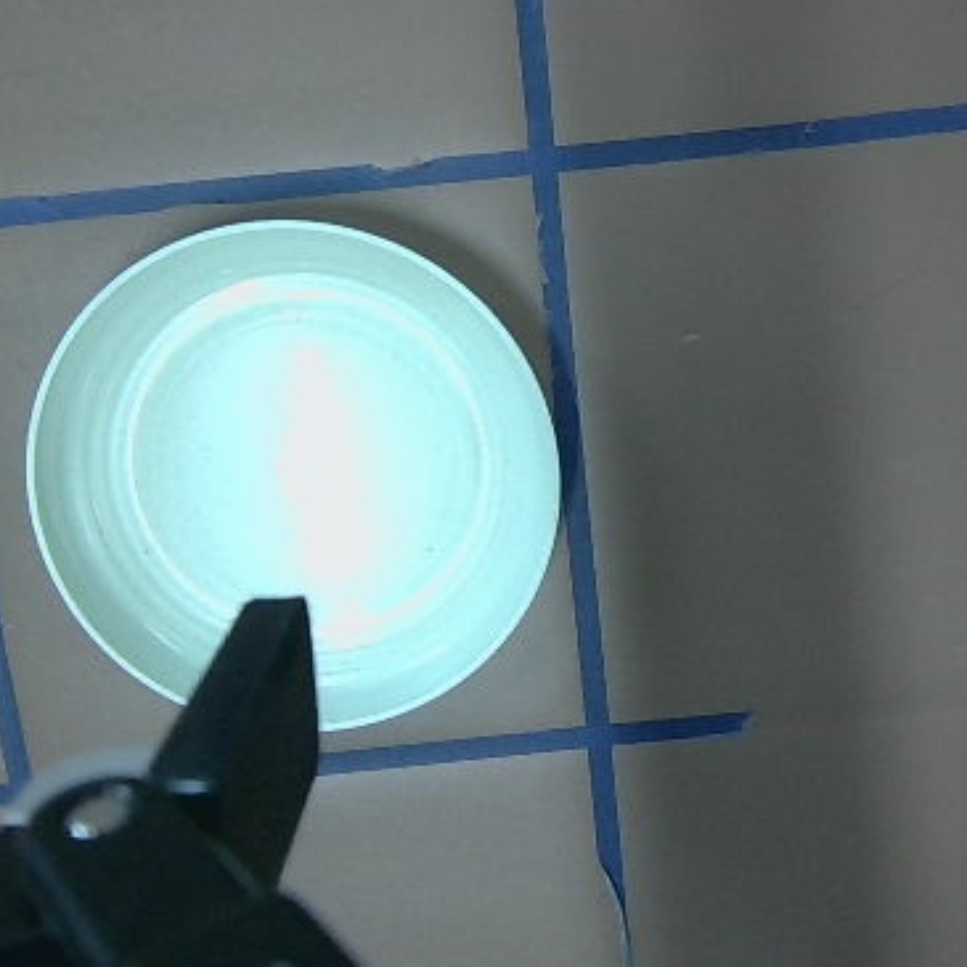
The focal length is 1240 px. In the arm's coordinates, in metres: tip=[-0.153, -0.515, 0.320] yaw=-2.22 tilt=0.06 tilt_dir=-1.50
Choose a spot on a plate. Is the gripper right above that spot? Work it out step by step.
Plate: at (282, 411)
Where the gripper would land: (606, 289)
Gap right in the image ≈ -0.123 m
Gap up in the image ≈ -0.045 m
Image right, in the arm's axes = (cos(yaw), sin(yaw)) = (cos(-2.22), sin(-2.22)) = (-0.605, -0.797)
Image up, in the arm's axes = (-sin(yaw), cos(yaw)) = (0.797, -0.605)
Move = gap right · image right + gap up · image up = -0.123 · (-0.605, -0.797) + (-0.045) · (0.797, -0.605) = (0.039, 0.125) m
Goal = tip + move = (-0.153, -0.515) + (0.039, 0.125) = (-0.114, -0.390) m
Length of the move = √(0.039² + 0.125²) = 0.131 m
Lined up (within 0.02 m)? 0.131 ≥ 0.02, so no
